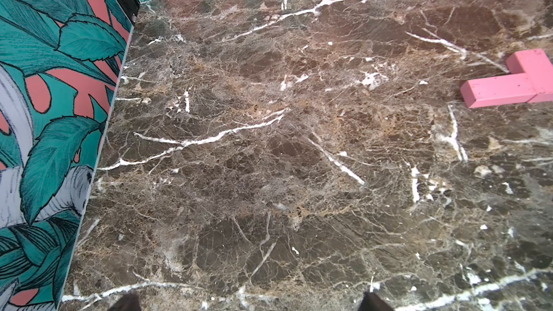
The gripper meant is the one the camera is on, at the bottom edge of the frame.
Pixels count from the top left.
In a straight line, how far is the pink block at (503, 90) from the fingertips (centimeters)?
36.9 cm.
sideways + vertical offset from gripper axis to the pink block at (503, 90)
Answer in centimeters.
Right by 29.5 cm / up by 4.8 cm.
